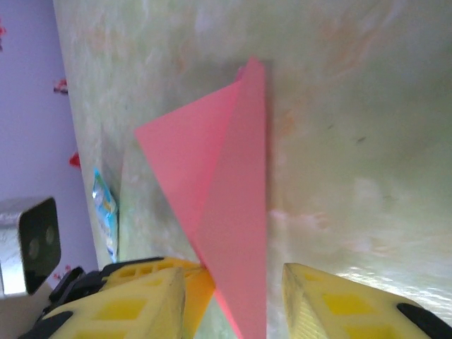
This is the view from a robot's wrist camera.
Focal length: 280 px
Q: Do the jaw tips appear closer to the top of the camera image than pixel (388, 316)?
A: yes
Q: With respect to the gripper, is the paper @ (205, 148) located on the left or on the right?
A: left
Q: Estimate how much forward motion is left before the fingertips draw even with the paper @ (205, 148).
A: 0.075 meters
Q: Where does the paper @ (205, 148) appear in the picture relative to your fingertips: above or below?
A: above
